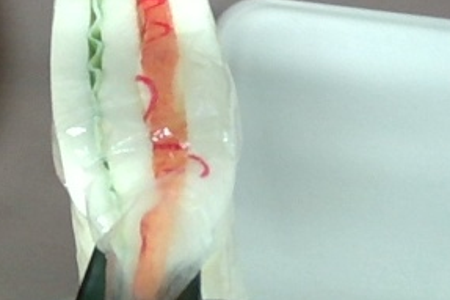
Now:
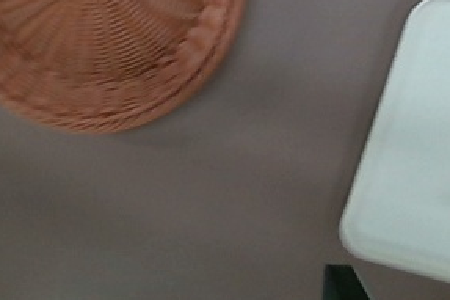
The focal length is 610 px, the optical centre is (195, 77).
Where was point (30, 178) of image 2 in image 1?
out of view
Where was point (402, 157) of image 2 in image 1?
[243, 220]
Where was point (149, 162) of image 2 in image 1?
out of view
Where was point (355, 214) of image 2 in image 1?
out of view
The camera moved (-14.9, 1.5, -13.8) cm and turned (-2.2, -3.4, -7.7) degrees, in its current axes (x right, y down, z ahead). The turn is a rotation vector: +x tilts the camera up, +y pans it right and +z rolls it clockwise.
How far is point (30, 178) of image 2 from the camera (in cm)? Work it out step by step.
Match in image 1: out of view, so can't triangulate
Depth ≈ 63.8 cm
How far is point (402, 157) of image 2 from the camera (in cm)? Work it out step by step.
Match in image 1: (243, 220)
Lens distortion: small
Without the rotation = (243, 220) rotated by (2.2, 3.4, 7.7) degrees = (261, 204)
Shift in x = 261 − 402 = -141 px
Pixels from centre = 261 − 195 = 66 px
Depth = (focal length × move right − pixels from centre × move ahead) / shift = (610 × (-14.9) − 66 × (-13.8)) / (-141) = (-9089 − (-910.8)) / (-141) = -8178.2 / (-141) = 58.0 cm
